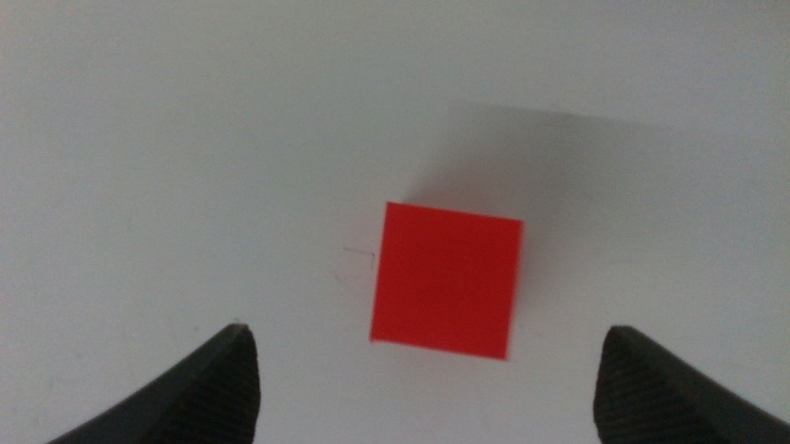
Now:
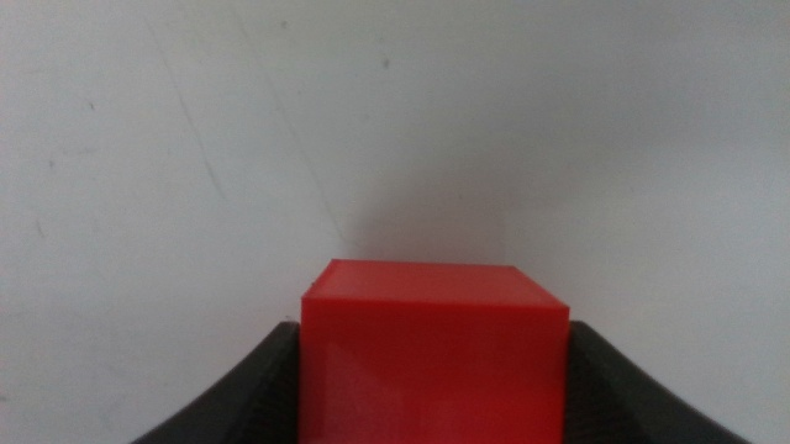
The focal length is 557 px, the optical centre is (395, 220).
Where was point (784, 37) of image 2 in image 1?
[502, 379]
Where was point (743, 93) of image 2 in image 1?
[470, 410]
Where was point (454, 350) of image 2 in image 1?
out of view
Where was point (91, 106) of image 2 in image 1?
[77, 345]
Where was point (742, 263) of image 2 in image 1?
out of view
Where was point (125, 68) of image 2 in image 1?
[99, 327]
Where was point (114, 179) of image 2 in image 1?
[81, 390]
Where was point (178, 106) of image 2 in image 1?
[125, 355]
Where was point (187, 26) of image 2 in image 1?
[138, 310]
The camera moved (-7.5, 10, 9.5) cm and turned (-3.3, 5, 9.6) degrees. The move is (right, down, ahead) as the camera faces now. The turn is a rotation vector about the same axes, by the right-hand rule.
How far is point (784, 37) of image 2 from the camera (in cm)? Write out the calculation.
In image 1: (502, 379)
Lens distortion: small
Without the rotation = (502, 379) rotated by (3.3, -5, -9.6) degrees = (473, 328)
Parallax in x = 473 - 784 = -311 px
Pixels from centre = 473 - 395 = 78 px
Depth = (focal length · move right - pixels from centre · move ahead) / parallax = (557 · (-7.5) - 78 · 9.5) / (-311) = (-4177.5 - 741) / (-311) = -4918.5 / (-311) = 15.8 cm
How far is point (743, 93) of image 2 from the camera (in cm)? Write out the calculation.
In image 1: (470, 410)
Lens distortion: small
Without the rotation = (470, 410) rotated by (3.3, -5, -9.6) degrees = (447, 363)
Parallax in x = 447 - 743 = -296 px
Pixels from centre = 447 - 395 = 52 px
Depth = (focal length · move right - pixels from centre · move ahead) / parallax = (557 · (-7.5) - 52 · 9.5) / (-296) = (-4177.5 - 494) / (-296) = -4671.5 / (-296) = 15.8 cm
